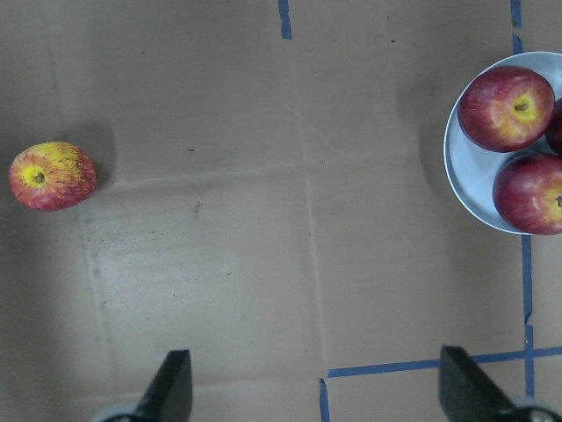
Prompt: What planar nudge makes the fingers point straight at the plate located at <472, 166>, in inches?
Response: right 7.3 in, up 3.1 in

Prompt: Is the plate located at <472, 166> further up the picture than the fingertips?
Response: yes

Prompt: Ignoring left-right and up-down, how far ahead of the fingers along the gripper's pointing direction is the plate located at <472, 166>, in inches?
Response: 11.1 in

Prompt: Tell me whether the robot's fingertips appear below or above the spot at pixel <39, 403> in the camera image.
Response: above

